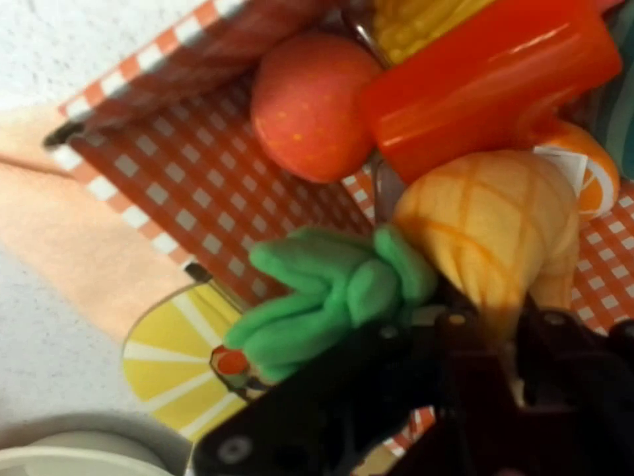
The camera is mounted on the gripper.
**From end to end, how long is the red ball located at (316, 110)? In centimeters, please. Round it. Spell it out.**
Five centimetres

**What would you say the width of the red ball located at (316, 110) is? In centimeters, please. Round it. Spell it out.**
Four centimetres

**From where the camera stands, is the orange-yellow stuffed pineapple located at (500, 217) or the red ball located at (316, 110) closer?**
The orange-yellow stuffed pineapple

